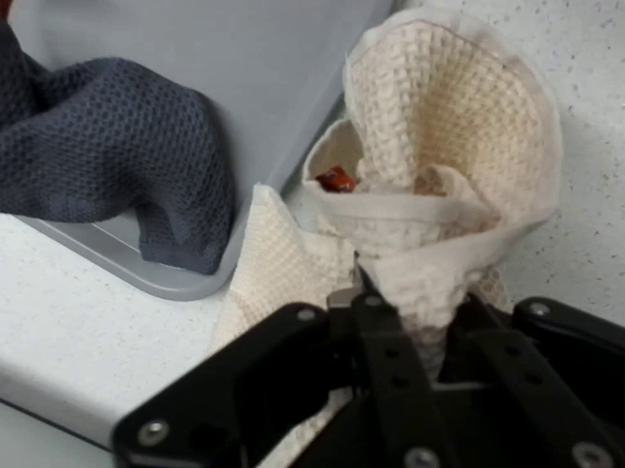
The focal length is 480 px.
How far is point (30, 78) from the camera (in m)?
0.270
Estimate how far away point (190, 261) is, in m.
0.343
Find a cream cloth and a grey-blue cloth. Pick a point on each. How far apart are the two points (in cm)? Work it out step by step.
Cream cloth: at (451, 225), depth ≈ 14.1 cm
Grey-blue cloth: at (81, 142), depth ≈ 25.9 cm
Offset in the image plane ≈ 17.1 cm
Depth offset = 25.9 − 14.1 = 11.8 cm
Straight-line distance = √(offset in the image plane² + depth offset²) = √(17.1² + 11.8²) = 20.8 cm
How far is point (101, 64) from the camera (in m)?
0.272
